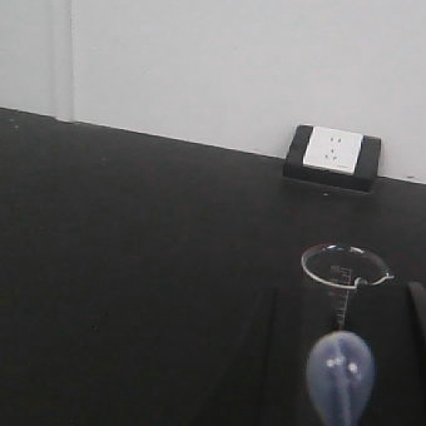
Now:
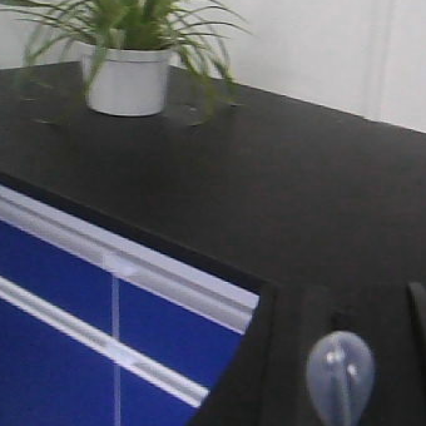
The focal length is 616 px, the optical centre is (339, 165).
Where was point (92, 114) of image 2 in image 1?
out of view
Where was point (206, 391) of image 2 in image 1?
out of view
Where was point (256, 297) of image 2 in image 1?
out of view
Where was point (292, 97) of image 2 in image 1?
out of view
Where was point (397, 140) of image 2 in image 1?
[87, 145]
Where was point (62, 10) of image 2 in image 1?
out of view
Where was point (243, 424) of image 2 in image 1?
on the gripper
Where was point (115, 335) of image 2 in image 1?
out of view
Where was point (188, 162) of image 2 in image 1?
out of view
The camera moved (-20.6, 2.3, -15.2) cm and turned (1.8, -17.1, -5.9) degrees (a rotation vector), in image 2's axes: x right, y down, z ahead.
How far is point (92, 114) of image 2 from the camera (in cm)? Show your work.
Same point in image 1: out of view, so can't triangulate
Depth by eye ≈ 113.7 cm
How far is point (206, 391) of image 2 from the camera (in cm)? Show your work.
Same point in image 1: out of view, so can't triangulate
Depth by eye ≈ 79.4 cm
